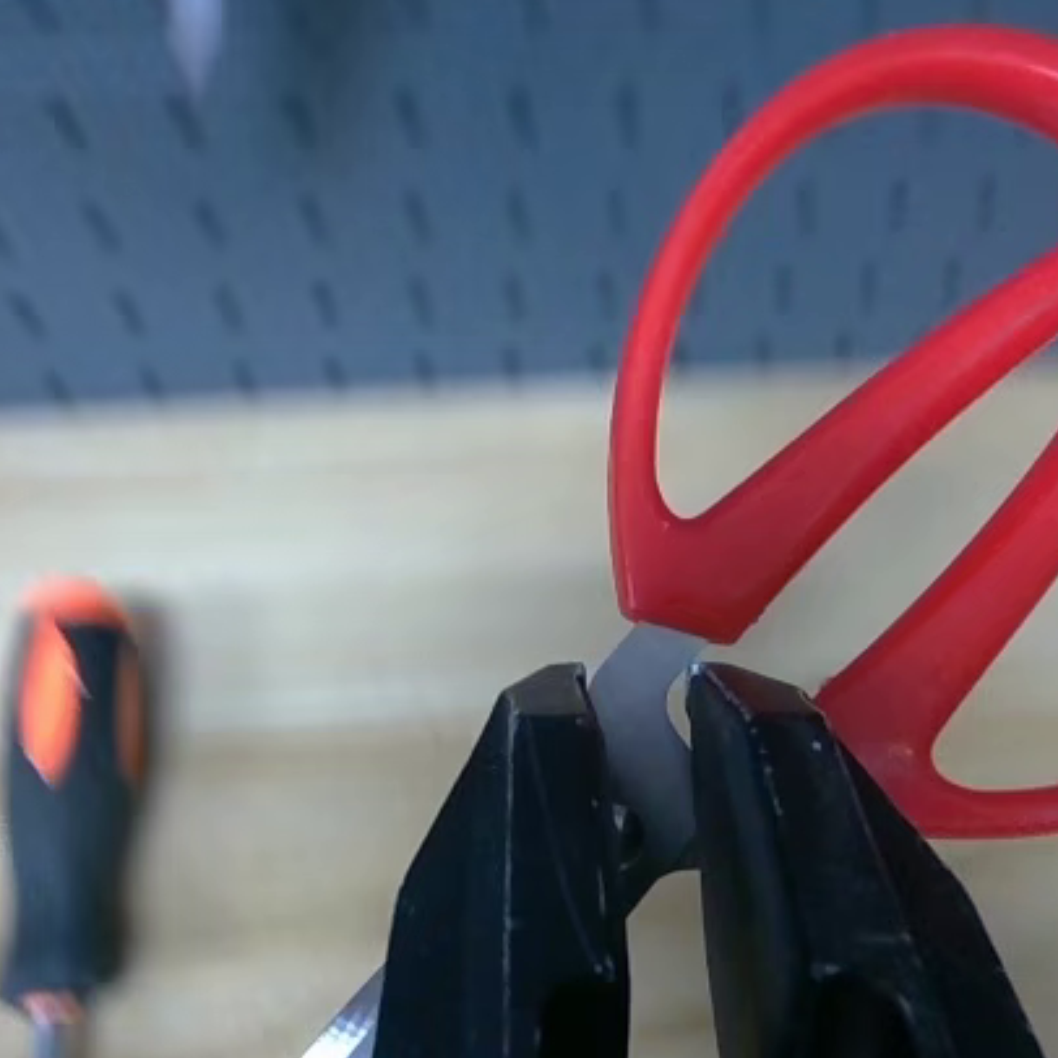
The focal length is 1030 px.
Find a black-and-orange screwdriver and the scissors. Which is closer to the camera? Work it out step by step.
Black-and-orange screwdriver: pixel (76, 710), depth ≈ 21.5 cm
Scissors: pixel (702, 574), depth ≈ 10.4 cm
Depths: 10.4 < 21.5
Closer to the camera: scissors
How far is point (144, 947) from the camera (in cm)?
20.9
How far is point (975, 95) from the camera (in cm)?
10.1
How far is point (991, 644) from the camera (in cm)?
10.0
